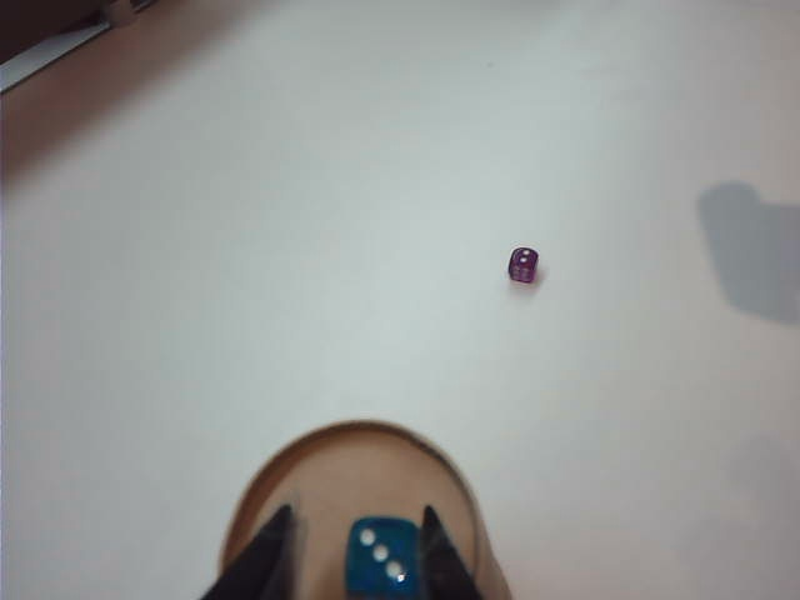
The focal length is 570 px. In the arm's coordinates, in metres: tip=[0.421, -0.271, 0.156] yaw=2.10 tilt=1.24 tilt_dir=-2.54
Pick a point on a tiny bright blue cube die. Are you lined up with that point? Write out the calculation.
Tiny bright blue cube die: at (383, 559)
Where the gripper would land if lowered vertically: (373, 554)
Offset right in the image ≈ 0.002 m
Offset up in the image ≈ -0.001 m
Image right, in the arm's axes = (cos(yaw), sin(yaw)) = (cos(2.10), sin(2.10)) = (-0.505, 0.863)
Image up, in the arm's axes = (-sin(yaw), cos(yaw)) = (-0.863, -0.505)
Move = offset right · image right + offset up · image up = 0.002 · (-0.505, 0.863) + (-0.001) · (-0.863, -0.505) = (0.000, 0.002) m
Goal = tip + move = (0.421, -0.271) + (0.000, 0.002) = (0.421, -0.269) m
Distance to move = √(0.000² + 0.002²) = 0.002 m
Lined up (within 0.02 m)? 0.002 < 0.02, so yes
